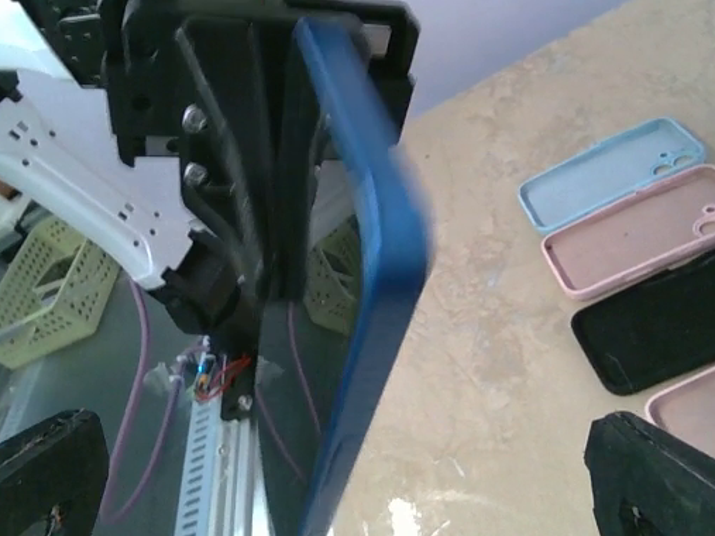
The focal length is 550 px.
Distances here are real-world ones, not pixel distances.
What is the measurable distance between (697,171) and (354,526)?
403 mm

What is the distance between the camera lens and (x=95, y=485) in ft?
0.305

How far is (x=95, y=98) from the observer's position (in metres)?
0.728

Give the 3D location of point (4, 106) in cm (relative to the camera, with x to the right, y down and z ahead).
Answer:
(-28.0, -12.8, 42.4)

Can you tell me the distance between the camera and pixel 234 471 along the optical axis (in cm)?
52.5

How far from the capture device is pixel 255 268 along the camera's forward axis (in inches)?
5.14

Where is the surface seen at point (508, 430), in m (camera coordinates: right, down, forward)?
(0.112, 0.120, 0.415)

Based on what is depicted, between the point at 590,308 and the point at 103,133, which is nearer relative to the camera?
the point at 590,308

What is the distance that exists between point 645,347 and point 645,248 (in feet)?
0.305

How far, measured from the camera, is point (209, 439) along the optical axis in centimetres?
56.9

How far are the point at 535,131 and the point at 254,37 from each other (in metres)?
0.512

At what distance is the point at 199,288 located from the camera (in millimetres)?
521

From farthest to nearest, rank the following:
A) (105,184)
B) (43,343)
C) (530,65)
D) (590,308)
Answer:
1. (43,343)
2. (530,65)
3. (105,184)
4. (590,308)

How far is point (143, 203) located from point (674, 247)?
1.473 feet

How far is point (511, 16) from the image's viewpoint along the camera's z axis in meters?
0.712

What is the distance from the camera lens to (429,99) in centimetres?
78.3

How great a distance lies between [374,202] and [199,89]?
9.7cm

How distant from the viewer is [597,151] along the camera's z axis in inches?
21.06

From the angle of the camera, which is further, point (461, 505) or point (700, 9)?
point (700, 9)

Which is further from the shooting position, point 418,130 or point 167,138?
point 418,130

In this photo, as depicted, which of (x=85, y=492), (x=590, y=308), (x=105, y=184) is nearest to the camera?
(x=85, y=492)

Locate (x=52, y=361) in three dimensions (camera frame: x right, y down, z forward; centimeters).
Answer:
(-47.3, 14.6, 84.4)
